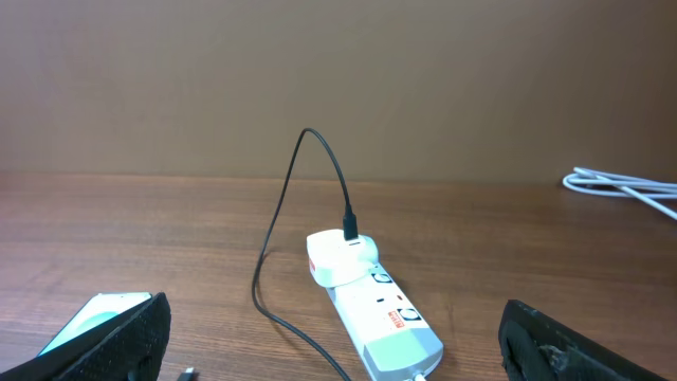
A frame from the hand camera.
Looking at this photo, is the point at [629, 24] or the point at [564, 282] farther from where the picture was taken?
The point at [629, 24]
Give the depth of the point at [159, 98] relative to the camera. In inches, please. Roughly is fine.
25 inches
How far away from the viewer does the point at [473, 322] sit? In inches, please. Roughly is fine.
13 inches
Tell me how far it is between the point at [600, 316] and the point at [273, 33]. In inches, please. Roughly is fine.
22 inches
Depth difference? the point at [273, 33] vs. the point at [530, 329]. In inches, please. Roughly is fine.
19 inches
